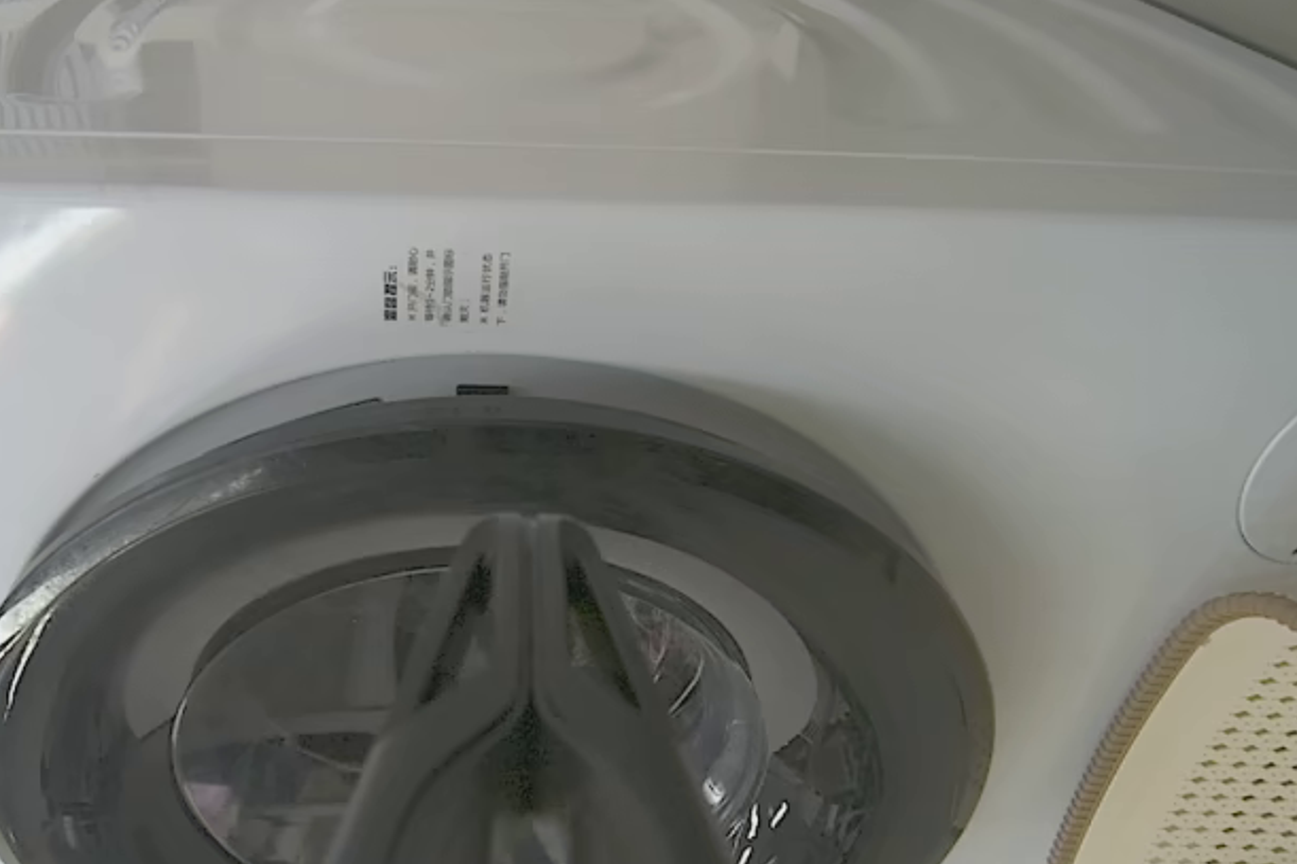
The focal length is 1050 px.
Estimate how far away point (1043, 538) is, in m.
0.453
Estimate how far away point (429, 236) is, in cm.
36.2
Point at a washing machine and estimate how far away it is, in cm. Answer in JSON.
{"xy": [117, 274], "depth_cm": 36.7}
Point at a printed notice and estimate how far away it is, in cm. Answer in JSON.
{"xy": [446, 289], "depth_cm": 37.5}
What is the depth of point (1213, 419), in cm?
42.0
